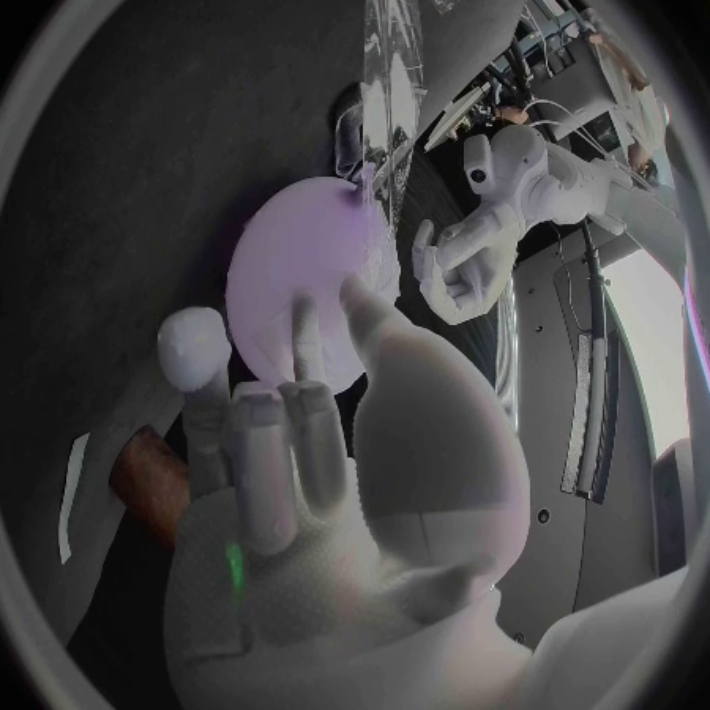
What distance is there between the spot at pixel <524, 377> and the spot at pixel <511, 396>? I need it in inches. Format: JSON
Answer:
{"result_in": 7.1}
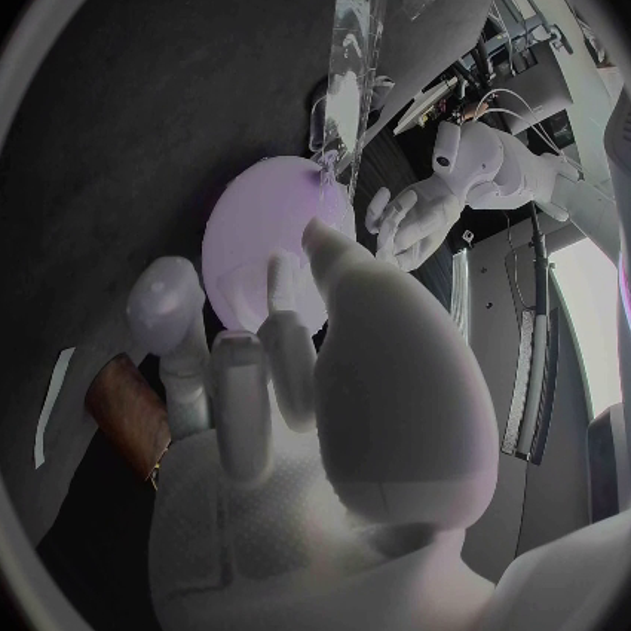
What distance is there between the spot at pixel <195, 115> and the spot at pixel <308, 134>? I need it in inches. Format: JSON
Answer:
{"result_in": 6.5}
